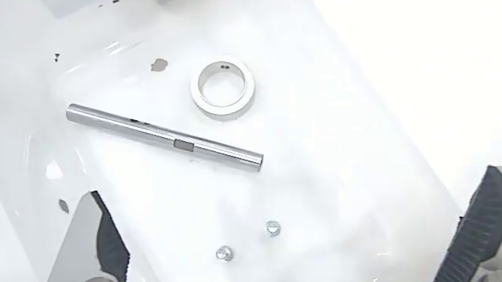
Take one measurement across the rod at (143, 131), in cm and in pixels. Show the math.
Real span: about 15.4 cm
Opposite edges: (66, 111), (262, 164)
Span in the image = sqrt((262 - 66)^2 + (164 - 111)^2) = 203 px
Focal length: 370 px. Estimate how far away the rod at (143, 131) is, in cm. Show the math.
Distance from the camera = focal length * real span / span in the image = 370 * 15.4 / 203 = 28.1 cm
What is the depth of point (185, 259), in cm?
27.3
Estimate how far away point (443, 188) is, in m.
0.198
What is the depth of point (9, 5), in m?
0.229
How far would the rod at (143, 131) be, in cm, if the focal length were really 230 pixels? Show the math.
Distance from the camera = focal length * real span / span in the image = 230 * 15.4 / 203 = 17.4 cm
